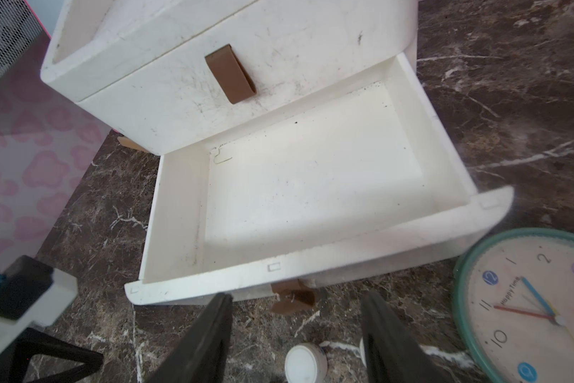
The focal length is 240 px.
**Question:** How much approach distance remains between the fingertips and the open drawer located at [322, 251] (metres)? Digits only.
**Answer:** 0.047

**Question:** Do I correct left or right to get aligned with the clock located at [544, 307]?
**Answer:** right

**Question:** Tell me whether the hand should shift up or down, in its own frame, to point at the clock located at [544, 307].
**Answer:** down

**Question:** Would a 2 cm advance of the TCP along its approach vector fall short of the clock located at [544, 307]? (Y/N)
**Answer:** Y

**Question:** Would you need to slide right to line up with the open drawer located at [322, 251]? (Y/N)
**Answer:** Y

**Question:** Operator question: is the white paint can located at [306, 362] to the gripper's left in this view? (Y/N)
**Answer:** N

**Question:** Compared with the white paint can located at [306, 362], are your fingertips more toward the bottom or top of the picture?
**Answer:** top

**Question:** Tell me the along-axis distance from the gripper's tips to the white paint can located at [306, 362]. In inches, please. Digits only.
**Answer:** 2.4

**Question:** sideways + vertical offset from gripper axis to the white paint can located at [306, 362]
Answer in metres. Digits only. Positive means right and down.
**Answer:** 0.012, 0.157

